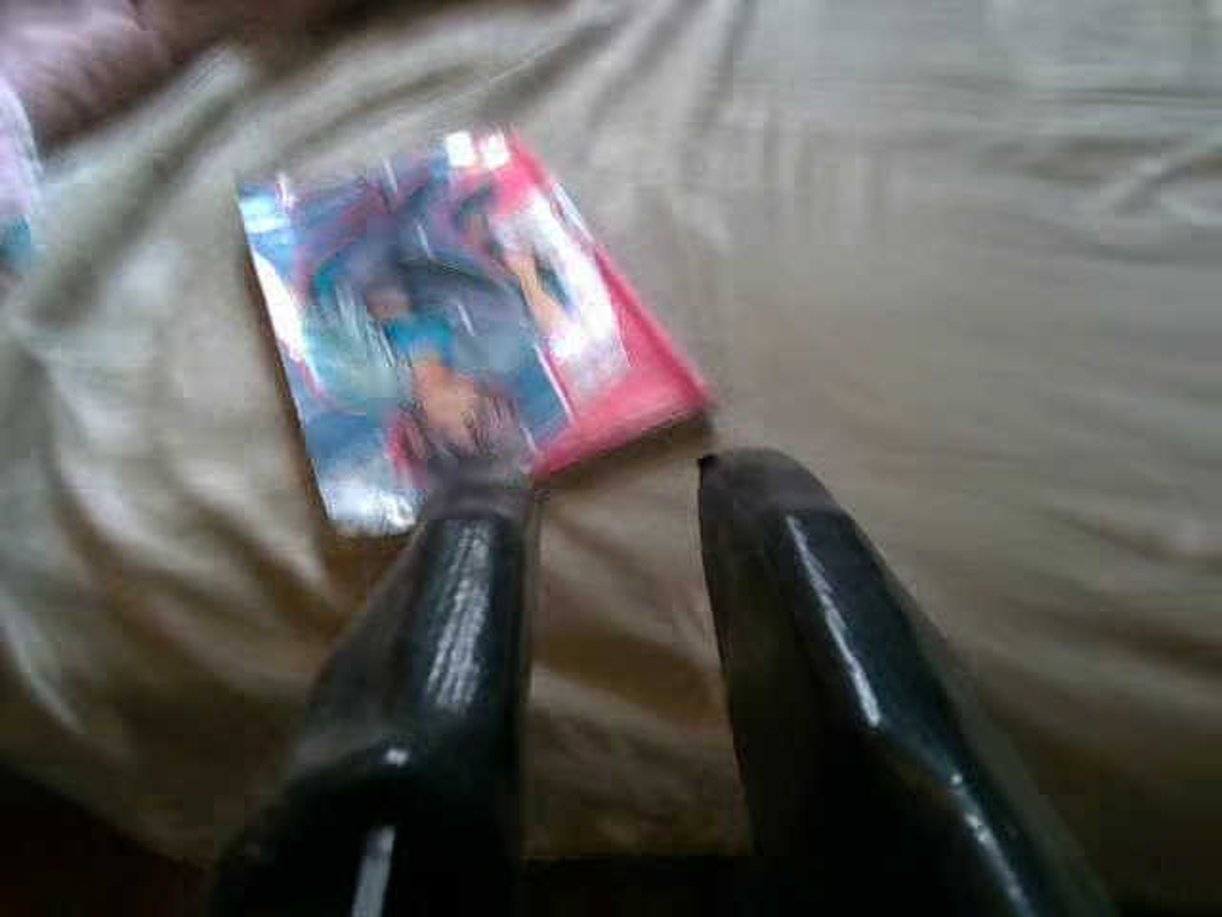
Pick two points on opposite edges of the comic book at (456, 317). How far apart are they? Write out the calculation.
Real size ~ 14.6 cm
Endpoints: (283, 368), (617, 271)
Size in the image = sqrt((617 - 283)**2 + (368 - 271)**2) = 348 px
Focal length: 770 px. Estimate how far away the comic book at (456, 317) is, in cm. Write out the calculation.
Distance = focal length * real size / size in the image = 770 * 14.6 / 348 = 32.3 cm
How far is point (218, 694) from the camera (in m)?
0.280
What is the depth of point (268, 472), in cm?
29.1
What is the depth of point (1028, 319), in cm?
32.7
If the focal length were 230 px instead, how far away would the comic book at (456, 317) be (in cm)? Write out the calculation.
Distance = focal length * real size / size in the image = 230 * 14.6 / 348 = 9.6 cm
